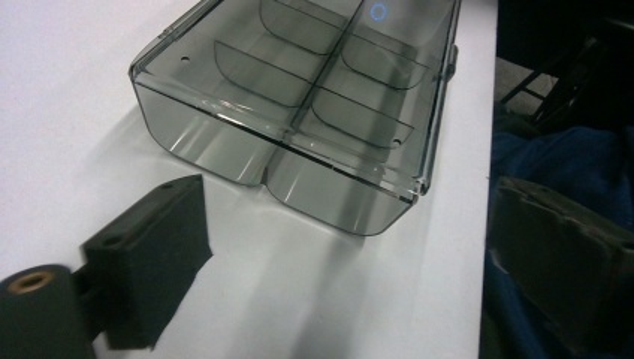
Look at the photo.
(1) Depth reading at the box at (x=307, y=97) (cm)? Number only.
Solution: 17.5
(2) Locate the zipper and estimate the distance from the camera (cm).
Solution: no zipper visible
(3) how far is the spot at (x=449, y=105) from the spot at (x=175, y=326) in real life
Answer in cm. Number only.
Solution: 21.9
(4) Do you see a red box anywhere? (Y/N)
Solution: N
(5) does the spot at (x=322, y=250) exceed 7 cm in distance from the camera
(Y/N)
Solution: Y
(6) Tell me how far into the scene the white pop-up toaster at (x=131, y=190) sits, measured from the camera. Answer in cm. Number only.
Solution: not in the image
